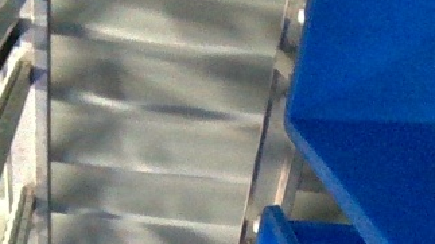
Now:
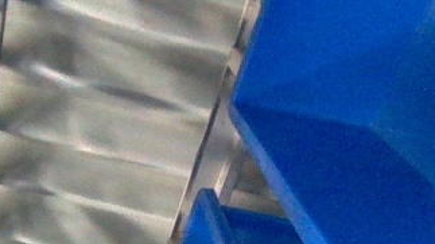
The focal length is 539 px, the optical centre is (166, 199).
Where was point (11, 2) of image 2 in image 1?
[54, 38]
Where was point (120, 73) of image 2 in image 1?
[167, 90]
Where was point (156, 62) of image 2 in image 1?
[202, 74]
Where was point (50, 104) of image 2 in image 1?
[103, 130]
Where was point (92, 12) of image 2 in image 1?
[132, 35]
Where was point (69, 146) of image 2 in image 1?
[127, 168]
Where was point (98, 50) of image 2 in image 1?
[143, 71]
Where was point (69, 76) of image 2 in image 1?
[118, 100]
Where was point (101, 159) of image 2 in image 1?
[160, 177]
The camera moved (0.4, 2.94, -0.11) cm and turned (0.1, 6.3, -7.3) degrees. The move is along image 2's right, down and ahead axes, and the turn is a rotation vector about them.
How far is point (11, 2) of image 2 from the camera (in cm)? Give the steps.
In image 1: (54, 38)
Lens distortion: small
With the camera's turn undone = (54, 38) rotated by (-0.1, -6.3, 7.3) degrees = (13, 18)
Disparity in y = 18 − 2 = 16 px
Pixels from centre = 18 − 199 = -181 px
Depth = (focal length × move down − pixels from centre × move ahead) / disparity = (539 × 2.94 − (-181) × (-0.11)) / 16 = (1584.66 − 19.91) / 16 = 1564.75 / 16 = 97.8 cm
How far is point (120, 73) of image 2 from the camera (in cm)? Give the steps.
In image 1: (167, 90)
Lens distortion: small
With the camera's turn undone = (167, 90) rotated by (-0.1, -6.3, 7.3) degrees = (122, 88)
Disparity in y = 88 − 73 = 15 px
Pixels from centre = 88 − 199 = -111 px
Depth = (focal length × move down − pixels from centre × move ahead) / disparity = (539 × 2.94 − (-111) × (-0.11)) / 15 = (1584.66 − 12.21) / 15 = 1572.45 / 15 = 104.8 cm
